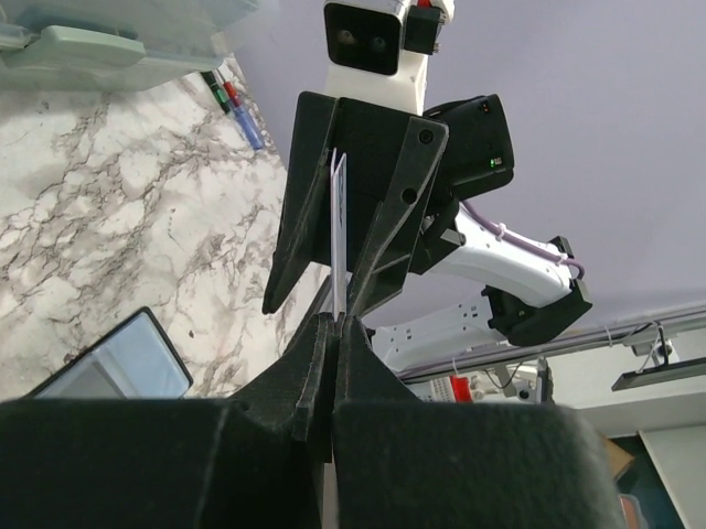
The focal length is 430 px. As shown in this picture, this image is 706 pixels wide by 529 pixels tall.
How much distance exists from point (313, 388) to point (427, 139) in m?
0.175

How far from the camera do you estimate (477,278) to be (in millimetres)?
447

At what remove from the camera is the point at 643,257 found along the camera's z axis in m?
0.822

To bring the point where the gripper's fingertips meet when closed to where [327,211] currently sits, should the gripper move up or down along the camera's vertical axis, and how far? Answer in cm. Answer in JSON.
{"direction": "up", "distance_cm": 5.3}

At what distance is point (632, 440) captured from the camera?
104.17 inches

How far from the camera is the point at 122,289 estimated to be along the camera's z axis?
0.440m

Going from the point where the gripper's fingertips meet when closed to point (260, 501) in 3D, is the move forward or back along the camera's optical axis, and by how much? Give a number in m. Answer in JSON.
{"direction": "back", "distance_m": 0.100}

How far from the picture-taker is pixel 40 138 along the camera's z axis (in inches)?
15.68

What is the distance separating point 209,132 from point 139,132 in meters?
0.149

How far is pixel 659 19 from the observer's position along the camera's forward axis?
656 mm

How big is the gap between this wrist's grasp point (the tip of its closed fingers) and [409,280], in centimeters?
83.4

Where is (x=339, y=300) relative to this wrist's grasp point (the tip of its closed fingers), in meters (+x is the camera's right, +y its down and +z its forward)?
(0.001, -0.008, 0.003)

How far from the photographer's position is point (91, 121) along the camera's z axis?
0.457 meters

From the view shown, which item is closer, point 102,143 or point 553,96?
point 102,143

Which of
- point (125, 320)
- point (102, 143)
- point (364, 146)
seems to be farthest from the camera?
point (102, 143)

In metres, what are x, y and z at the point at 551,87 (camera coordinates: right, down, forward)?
(0.328, -0.308, 0.725)

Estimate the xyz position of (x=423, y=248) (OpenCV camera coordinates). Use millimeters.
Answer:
(56, -18, 365)

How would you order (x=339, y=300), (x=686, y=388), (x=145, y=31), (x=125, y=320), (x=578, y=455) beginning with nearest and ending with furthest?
(x=578, y=455)
(x=339, y=300)
(x=145, y=31)
(x=125, y=320)
(x=686, y=388)

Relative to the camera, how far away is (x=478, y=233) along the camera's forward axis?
416mm

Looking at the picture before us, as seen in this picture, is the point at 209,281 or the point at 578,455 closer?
the point at 578,455

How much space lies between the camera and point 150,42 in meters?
0.391

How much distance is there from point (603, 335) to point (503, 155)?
28.56 inches

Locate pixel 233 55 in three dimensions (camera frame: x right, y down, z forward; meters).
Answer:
(-0.231, -0.401, 0.802)

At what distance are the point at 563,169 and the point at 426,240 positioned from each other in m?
0.541

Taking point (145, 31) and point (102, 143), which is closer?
point (145, 31)

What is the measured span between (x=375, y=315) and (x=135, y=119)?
667mm

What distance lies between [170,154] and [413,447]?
60.8 centimetres
